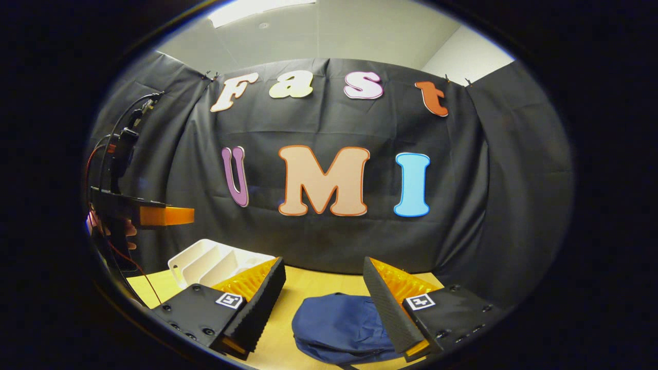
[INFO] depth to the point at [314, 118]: 0.630 m
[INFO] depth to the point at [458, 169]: 0.602 m
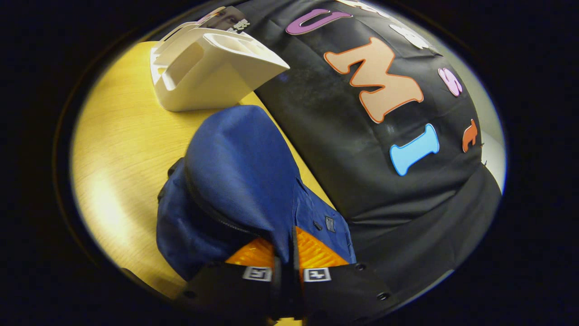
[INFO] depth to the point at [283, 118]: 0.566 m
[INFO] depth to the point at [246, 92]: 0.277 m
